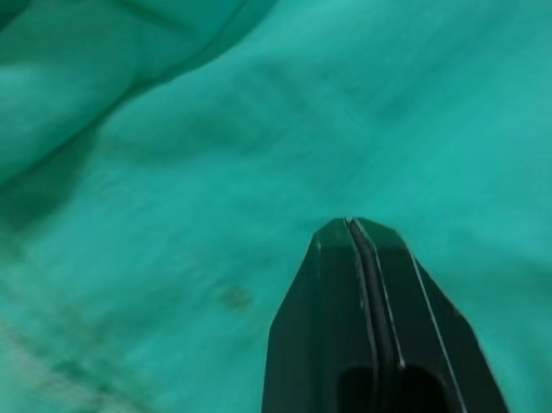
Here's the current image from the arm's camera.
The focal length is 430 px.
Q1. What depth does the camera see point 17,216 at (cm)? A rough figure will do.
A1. 11

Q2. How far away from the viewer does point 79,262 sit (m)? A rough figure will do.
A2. 0.10

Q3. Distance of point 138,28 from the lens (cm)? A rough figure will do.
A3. 10

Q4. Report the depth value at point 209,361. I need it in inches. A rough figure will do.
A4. 4

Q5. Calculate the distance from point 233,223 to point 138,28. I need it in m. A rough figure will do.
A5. 0.05

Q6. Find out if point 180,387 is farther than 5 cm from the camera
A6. Yes

